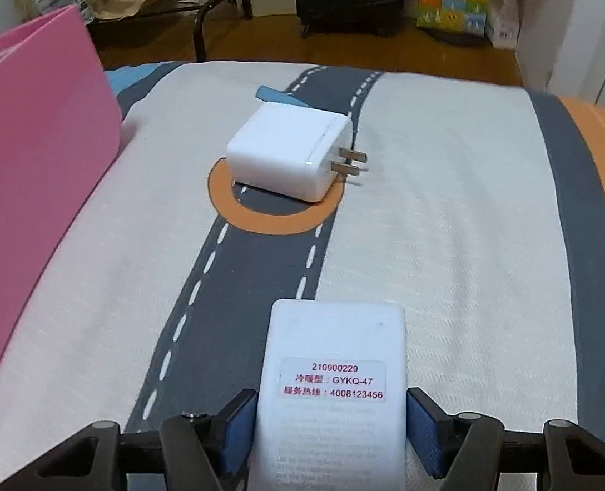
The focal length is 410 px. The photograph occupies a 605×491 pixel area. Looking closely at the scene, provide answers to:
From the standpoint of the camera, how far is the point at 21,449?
141 mm

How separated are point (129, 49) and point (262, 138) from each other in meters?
1.60

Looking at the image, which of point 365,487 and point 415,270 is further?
point 415,270

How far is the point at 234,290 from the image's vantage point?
0.18 meters

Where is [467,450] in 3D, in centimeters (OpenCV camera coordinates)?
(3.3, 4.0, 7.1)

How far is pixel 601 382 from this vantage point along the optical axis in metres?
0.13

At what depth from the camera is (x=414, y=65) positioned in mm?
1187

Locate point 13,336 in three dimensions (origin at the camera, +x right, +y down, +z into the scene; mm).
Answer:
(-153, 41, 176)

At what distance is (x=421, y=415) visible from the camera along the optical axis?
104 mm

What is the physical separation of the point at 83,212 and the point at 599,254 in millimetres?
285

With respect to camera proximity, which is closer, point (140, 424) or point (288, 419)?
point (288, 419)

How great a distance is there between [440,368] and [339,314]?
4.7 cm

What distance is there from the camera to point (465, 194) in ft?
0.67

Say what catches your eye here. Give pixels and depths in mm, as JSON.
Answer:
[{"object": "pink box", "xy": [1, 226], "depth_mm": 169}, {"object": "bedcover", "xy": [446, 254], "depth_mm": 179}, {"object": "white remote", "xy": [335, 365], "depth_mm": 124}, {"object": "white plug charger", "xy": [291, 154], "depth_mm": 199}]

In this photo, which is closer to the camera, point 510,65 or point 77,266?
point 77,266

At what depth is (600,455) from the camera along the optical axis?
6.1 centimetres

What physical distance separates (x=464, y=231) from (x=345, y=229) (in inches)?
2.23

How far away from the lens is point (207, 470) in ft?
0.22
